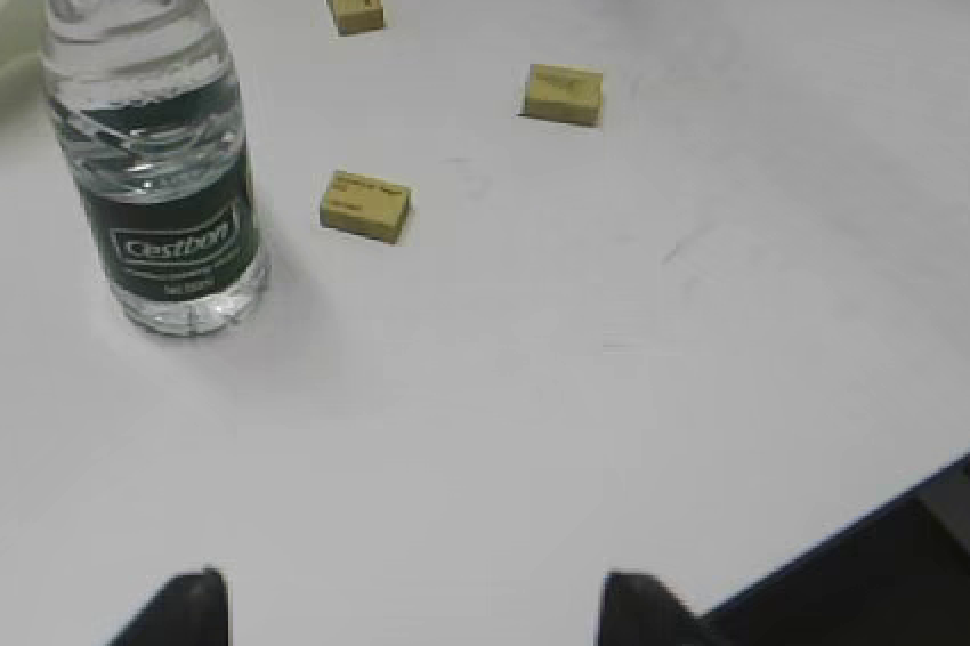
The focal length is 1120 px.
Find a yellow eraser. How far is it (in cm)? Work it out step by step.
Position in the image: (370, 208)
Edges: (326, 196), (405, 217)
Apparent size = √((405 - 326)² + (217 - 196)²) = 82 px
Real size ≈ 3.3 cm
Depth = focal length · real size / apparent size = 1120 · 3.3 / 82 = 45.1 cm
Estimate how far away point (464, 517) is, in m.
0.373
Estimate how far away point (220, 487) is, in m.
0.380
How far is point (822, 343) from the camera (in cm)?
41.1
